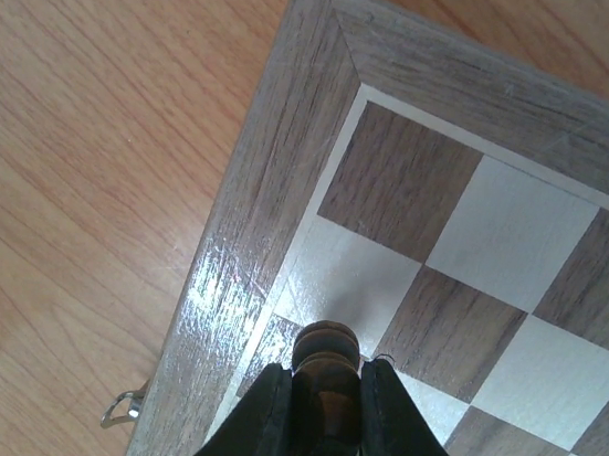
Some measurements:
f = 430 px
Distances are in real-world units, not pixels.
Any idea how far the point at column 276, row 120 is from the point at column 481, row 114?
0.048 metres
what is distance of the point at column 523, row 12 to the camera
0.112 metres
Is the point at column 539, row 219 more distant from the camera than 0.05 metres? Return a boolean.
true
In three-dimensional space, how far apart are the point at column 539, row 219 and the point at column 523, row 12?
0.057 metres
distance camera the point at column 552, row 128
0.095 metres
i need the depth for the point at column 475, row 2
0.114 metres
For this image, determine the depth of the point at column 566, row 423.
0.111 metres
